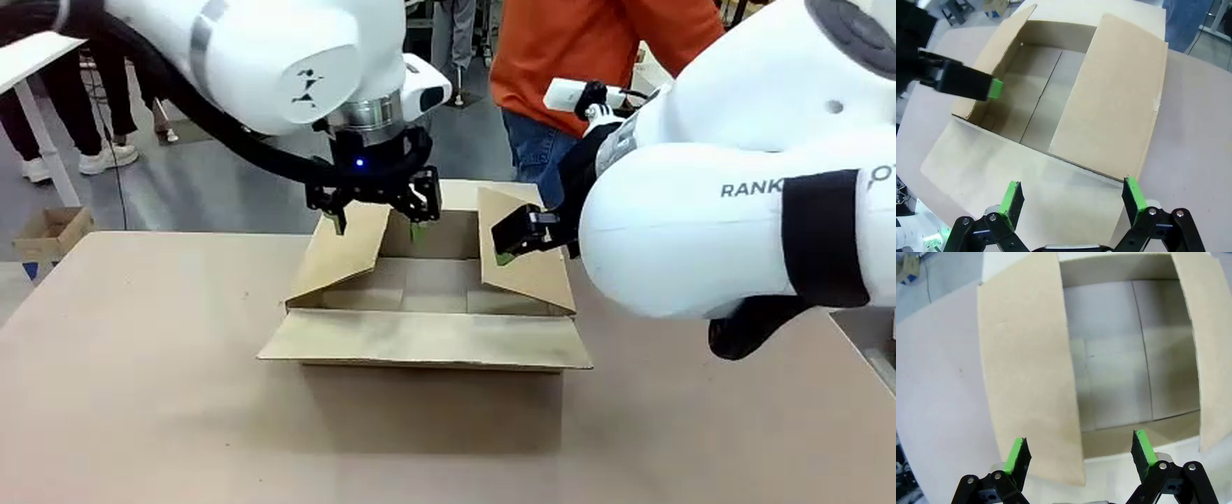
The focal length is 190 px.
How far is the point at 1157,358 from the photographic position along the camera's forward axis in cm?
29.7

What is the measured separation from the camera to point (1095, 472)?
0.331 metres

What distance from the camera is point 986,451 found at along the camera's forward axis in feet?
1.146

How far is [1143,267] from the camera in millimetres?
234

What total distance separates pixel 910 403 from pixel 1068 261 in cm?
46.9

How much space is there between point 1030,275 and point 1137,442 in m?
0.182

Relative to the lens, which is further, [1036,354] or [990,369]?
[990,369]

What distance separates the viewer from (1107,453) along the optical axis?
0.745 ft

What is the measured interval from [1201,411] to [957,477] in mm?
494

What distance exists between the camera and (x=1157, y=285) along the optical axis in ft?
0.926

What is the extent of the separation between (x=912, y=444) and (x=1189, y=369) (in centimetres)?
67.1

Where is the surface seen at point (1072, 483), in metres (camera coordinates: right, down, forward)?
(0.009, 0.103, 0.172)

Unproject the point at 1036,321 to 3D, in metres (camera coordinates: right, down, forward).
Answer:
(-0.026, -0.057, 0.175)

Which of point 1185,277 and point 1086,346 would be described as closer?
point 1185,277

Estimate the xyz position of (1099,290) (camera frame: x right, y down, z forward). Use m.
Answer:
(0.060, -0.154, 0.296)

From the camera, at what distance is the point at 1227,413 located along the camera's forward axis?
0.171 meters

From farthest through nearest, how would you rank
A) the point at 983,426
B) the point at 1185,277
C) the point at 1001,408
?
the point at 983,426 → the point at 1001,408 → the point at 1185,277

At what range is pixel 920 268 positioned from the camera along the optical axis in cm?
119.2

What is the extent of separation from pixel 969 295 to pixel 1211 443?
46.0 centimetres

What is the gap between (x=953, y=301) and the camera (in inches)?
12.79

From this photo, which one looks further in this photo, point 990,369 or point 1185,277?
point 990,369

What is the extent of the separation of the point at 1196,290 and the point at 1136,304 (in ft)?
0.467

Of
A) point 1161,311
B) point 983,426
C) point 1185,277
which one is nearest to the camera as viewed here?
point 1185,277
